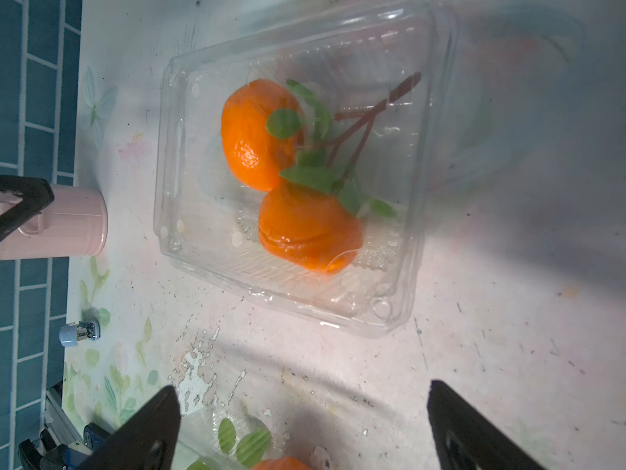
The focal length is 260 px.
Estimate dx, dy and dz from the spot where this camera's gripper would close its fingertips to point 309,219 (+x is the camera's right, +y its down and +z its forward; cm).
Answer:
(0.3, -6.1, 4.6)

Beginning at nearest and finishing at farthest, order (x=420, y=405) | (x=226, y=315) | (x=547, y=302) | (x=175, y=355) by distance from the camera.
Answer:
(x=547, y=302) → (x=420, y=405) → (x=226, y=315) → (x=175, y=355)

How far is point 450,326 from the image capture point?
0.521 feet

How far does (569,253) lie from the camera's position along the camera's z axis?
0.446ft

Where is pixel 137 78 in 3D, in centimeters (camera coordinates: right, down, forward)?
(-21.4, -17.8, 31.5)

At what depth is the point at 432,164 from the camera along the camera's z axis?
0.164m

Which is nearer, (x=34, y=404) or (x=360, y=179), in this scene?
(x=360, y=179)

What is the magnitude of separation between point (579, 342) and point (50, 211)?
1.583 feet

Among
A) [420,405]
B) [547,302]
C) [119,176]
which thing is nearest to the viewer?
[547,302]

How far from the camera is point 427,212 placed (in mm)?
165

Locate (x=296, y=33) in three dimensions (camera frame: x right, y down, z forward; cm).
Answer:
(-1.4, -14.5, 20.9)

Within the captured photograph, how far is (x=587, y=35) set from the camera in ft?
0.443

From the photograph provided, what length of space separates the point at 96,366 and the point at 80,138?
1.073 feet

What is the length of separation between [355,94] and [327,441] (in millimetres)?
235

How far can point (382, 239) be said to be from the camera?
0.583ft

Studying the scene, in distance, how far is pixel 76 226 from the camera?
12.73 inches

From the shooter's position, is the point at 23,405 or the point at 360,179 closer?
the point at 360,179

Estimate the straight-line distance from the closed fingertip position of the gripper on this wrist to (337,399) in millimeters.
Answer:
116

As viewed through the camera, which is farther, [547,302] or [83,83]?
[83,83]

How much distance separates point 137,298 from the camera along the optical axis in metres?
0.321

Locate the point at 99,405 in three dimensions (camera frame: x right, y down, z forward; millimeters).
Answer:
(-324, 241, 372)

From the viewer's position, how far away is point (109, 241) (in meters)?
0.352

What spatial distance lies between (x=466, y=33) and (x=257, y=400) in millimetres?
285

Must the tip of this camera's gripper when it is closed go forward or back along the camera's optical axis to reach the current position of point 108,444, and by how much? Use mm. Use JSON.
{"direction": "back", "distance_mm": 31}

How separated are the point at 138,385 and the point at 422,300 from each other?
35.8 centimetres

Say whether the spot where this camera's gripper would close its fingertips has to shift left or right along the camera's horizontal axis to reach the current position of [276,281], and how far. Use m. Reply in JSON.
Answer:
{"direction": "left", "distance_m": 0.025}

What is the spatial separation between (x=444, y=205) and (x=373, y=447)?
156 mm
